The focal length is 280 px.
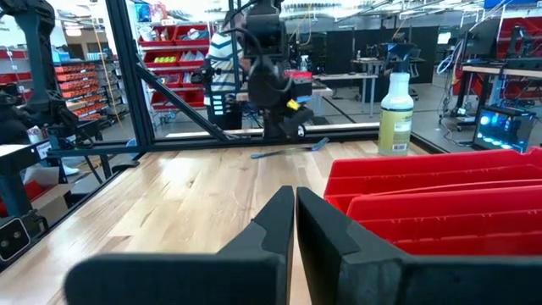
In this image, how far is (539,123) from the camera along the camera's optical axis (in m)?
3.026

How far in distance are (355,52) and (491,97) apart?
2332 mm

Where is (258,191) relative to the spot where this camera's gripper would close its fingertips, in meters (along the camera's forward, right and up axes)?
(0.407, -0.029, -0.056)

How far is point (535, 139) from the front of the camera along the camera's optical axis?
119.53 inches

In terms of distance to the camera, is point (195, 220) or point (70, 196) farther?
point (70, 196)

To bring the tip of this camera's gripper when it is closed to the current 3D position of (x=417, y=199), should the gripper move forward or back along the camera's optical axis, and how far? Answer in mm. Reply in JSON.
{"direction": "forward", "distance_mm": 166}

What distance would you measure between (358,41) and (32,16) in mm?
5066

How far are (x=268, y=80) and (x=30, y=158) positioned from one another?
1606mm

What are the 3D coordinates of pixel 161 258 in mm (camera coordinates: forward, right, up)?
(34, -13, -13)

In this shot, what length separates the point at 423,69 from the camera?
5151 millimetres

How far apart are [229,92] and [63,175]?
1.360m

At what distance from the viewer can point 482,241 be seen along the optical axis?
284 millimetres

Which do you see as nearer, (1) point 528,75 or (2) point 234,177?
(2) point 234,177

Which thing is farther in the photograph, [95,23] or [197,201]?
[95,23]

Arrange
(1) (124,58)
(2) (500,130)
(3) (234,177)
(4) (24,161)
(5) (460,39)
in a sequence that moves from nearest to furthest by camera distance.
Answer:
(3) (234,177) < (1) (124,58) < (4) (24,161) < (2) (500,130) < (5) (460,39)

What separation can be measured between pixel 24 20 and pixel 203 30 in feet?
12.496

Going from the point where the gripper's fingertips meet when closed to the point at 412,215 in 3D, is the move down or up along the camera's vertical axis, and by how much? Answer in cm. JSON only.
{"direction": "down", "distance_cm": 4.7}

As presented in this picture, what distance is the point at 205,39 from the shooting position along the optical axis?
4060 mm

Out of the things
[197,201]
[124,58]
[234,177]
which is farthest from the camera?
[124,58]

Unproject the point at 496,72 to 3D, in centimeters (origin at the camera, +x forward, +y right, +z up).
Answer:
(273.8, 228.2, 78.7)

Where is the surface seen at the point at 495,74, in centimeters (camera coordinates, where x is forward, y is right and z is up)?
(284.3, 236.1, 79.1)

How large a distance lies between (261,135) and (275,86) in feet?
0.997

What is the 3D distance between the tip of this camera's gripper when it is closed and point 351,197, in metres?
0.285

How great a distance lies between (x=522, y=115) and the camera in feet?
9.198

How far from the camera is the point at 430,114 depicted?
14.572 ft

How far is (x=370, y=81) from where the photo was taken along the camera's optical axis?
192.50 inches

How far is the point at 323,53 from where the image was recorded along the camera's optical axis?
4.822m
